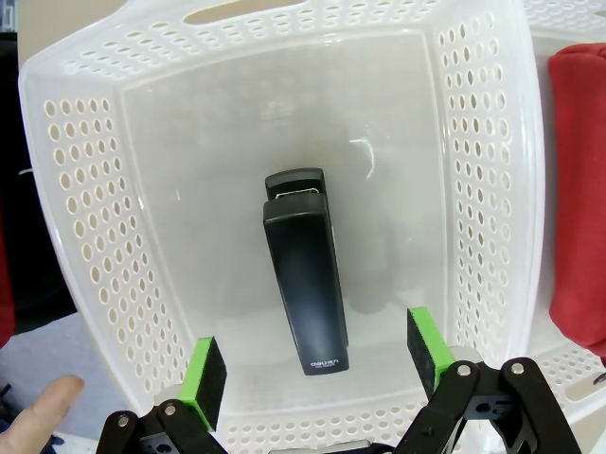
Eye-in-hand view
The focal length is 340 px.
What does the stapler located at (305, 282) measure across?

2.8 cm.

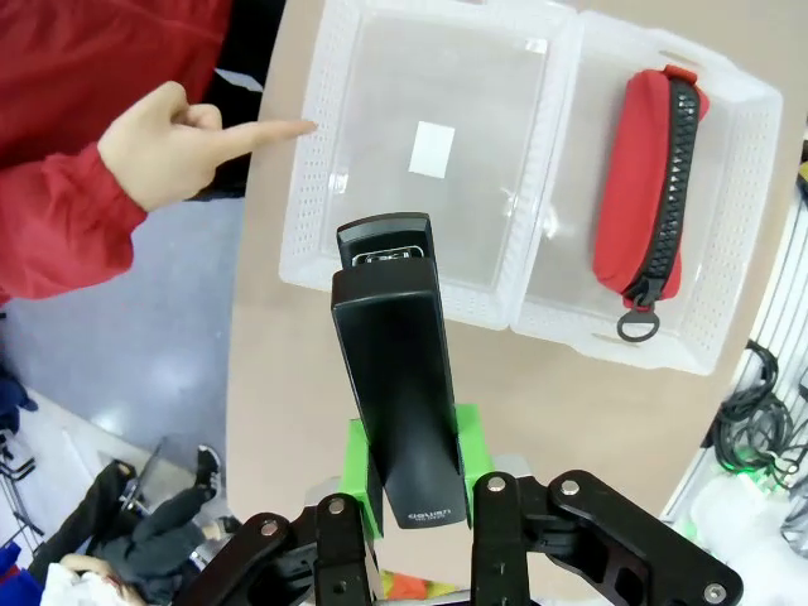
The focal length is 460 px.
What does the black stapler located at (398, 380) measure across?

2.5 cm.

